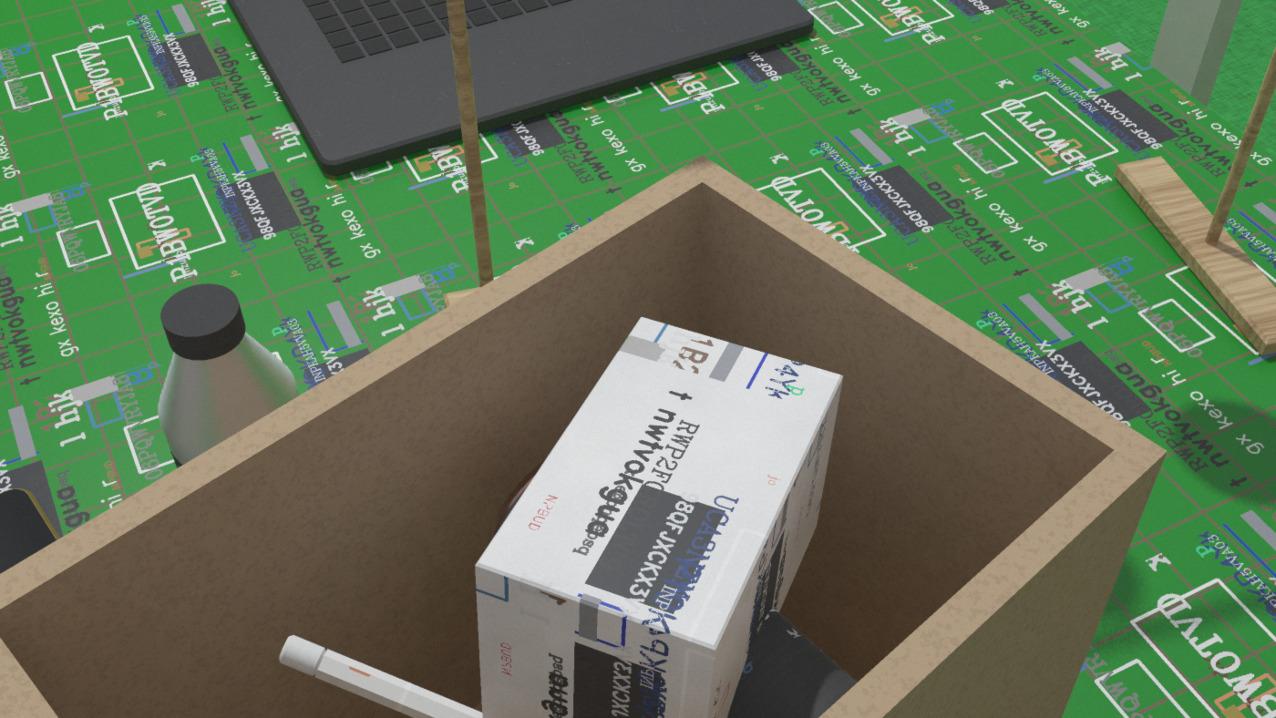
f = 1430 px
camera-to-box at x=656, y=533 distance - 409 millimeters
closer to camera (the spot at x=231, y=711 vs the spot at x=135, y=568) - The spot at x=135, y=568
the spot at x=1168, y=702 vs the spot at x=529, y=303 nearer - The spot at x=529, y=303
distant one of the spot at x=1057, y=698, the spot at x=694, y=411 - The spot at x=1057, y=698
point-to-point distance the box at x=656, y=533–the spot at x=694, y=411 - 54 millimeters
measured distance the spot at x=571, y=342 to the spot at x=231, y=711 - 175 millimeters
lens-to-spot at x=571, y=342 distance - 521 millimeters
